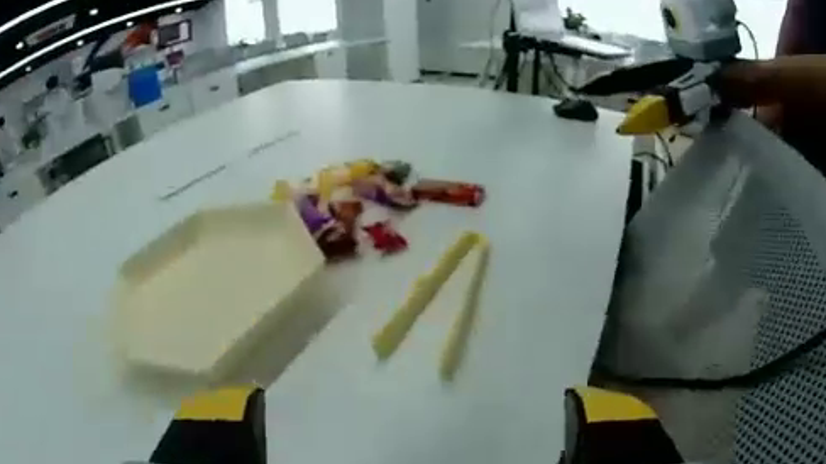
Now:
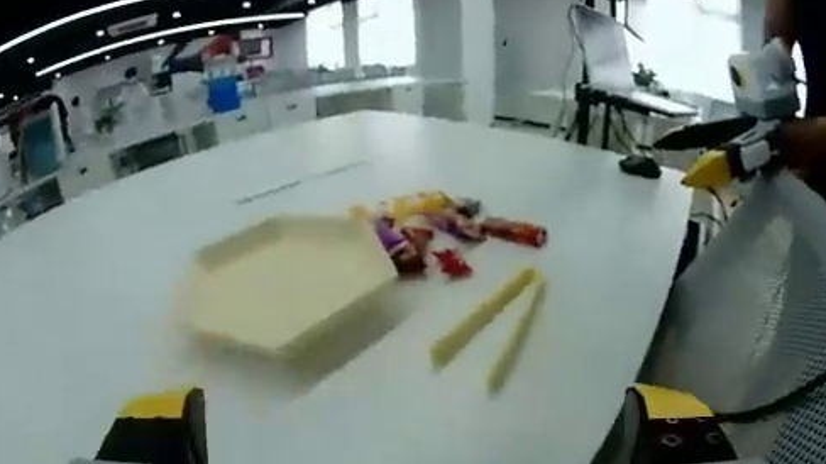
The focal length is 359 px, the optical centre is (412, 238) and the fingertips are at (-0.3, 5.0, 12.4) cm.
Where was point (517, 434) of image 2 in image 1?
[479, 423]
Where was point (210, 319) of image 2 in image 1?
[140, 340]
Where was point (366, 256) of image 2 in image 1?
[291, 244]
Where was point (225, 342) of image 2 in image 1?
[157, 366]
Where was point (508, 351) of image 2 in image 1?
[457, 330]
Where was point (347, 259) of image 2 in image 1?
[272, 250]
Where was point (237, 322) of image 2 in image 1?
[168, 341]
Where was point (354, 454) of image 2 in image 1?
out of view
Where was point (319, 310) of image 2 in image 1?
[247, 316]
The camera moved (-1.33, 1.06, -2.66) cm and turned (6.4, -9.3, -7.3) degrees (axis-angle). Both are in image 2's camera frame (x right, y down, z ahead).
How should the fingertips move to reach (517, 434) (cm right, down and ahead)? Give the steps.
Same point in image 1: (479, 423)
Lens distortion: too large to triangulate
Depth by eye ≈ 18.5 cm
Right of the camera ≈ 6.2 cm
Down from the camera ≈ 11.7 cm
From the fingertips = (right, down, depth) - fingertips = (6.2, 11.7, 18.5) - (-0.3, 5.0, 12.4) = (6.5, 6.7, 6.1) cm
Between the fingers? no
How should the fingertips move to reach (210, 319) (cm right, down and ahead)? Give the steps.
Same point in image 1: (140, 340)
Lens distortion: too large to triangulate
Depth by eye ≈ 27.1 cm
Right of the camera ≈ -17.6 cm
Down from the camera ≈ 7.0 cm
From the fingertips = (right, down, depth) - fingertips = (-17.6, 7.0, 27.1) - (-0.3, 5.0, 12.4) = (-17.3, 2.0, 14.7) cm
Between the fingers? no
